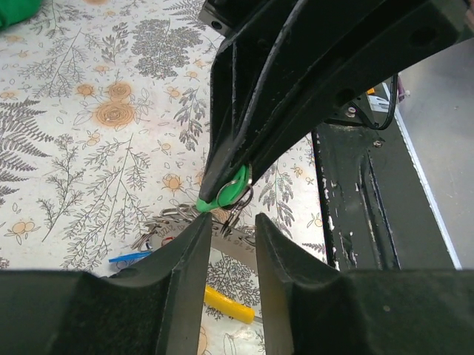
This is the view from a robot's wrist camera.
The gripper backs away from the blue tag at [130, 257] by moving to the right.
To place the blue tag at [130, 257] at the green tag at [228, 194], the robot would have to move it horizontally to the right in the image.
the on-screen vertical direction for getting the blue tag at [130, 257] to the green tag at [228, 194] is up
